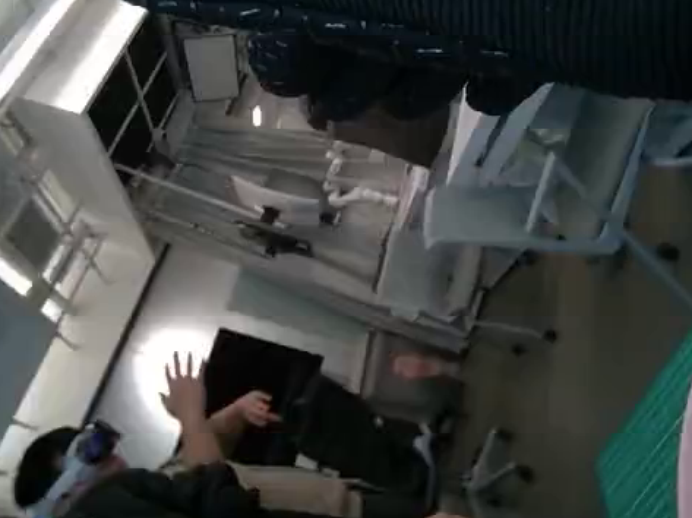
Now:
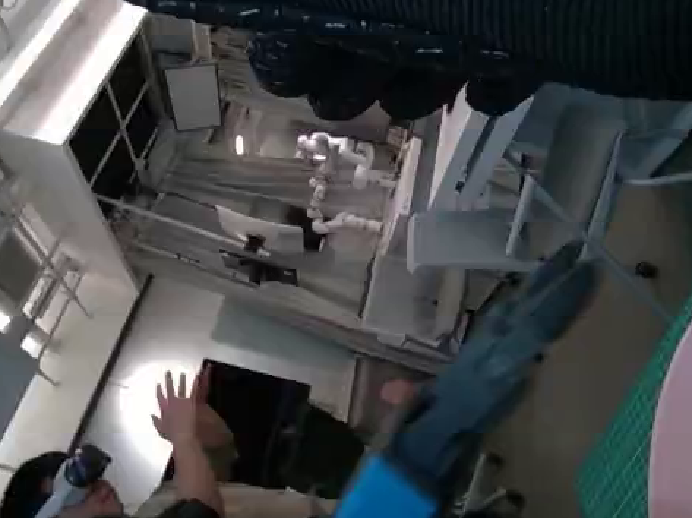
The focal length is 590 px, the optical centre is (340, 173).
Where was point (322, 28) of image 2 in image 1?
on the gripper
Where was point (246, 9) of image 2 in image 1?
on the gripper
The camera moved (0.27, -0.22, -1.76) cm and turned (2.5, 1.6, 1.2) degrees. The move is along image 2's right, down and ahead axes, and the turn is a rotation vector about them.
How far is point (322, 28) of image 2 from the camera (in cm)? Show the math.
In image 1: it moves with the camera, so can't triangulate
Depth ~ 9.4 cm
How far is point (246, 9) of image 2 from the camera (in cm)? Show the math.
In image 1: it moves with the camera, so can't triangulate
Depth ~ 9.4 cm
